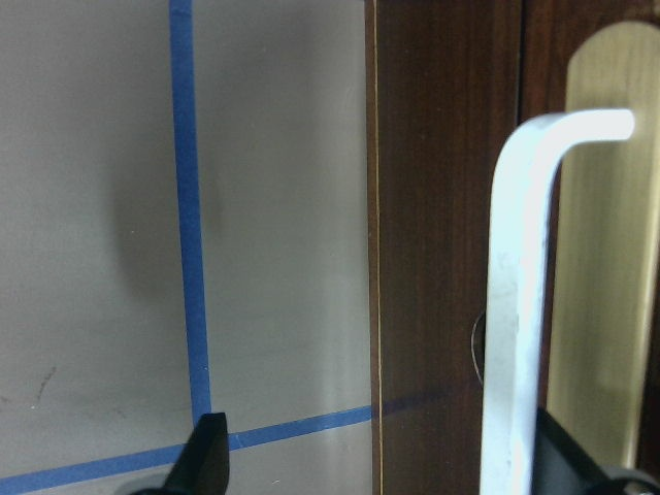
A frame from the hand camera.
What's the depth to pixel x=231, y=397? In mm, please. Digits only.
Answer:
262
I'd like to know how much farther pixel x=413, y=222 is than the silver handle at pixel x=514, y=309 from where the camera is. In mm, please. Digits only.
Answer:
111
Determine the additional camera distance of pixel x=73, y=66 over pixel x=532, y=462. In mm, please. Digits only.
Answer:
77
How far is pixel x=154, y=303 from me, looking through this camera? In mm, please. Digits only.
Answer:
238
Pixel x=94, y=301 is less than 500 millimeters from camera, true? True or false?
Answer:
true
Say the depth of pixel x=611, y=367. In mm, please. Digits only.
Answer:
128
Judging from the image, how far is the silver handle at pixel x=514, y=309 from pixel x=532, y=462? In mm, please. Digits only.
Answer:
47
